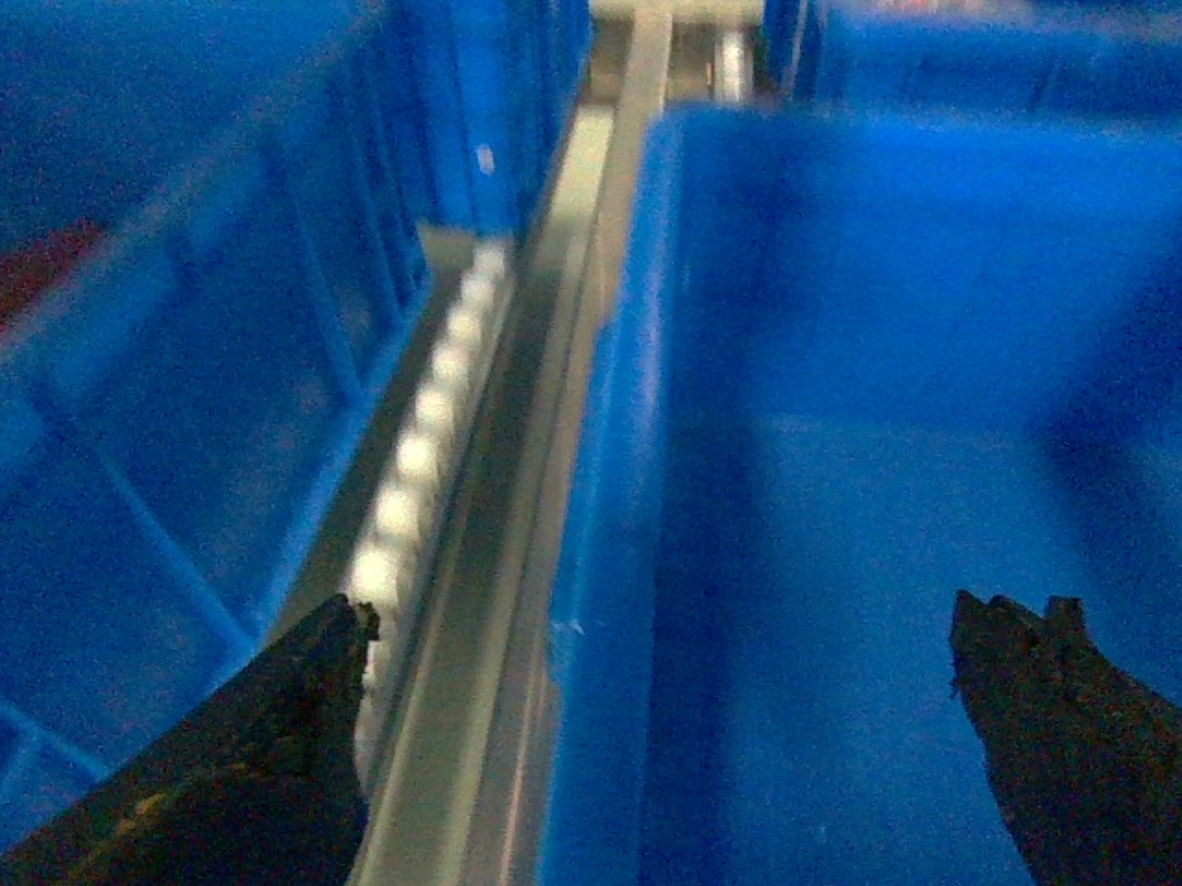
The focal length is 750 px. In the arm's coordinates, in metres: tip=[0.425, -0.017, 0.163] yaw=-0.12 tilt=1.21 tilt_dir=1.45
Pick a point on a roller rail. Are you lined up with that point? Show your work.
Roller rail: pixel (427, 464)
Spot straight below the gripper: (663, 727)
Error right in the image: about -0.108 m
Error up in the image: about 0.207 m
Image right, in the arm's axes = (cos(yaw), sin(yaw)) = (cos(-0.12), sin(-0.12)) = (0.993, -0.120)
Image up, in the arm's axes = (-sin(yaw), cos(yaw)) = (0.120, 0.993)
Move = error right * image right + error up * image up = -0.108 * (0.993, -0.120) + 0.207 * (0.120, 0.993) = (-0.082, 0.219) m
Target = tip + move = (0.425, -0.017) + (-0.082, 0.219) = (0.343, 0.202) m
Distance to move = sqrt((-0.082)^2 + 0.219^2) = 0.234 m
Lined up (within 0.02 m)? 0.234 >= 0.02, so no
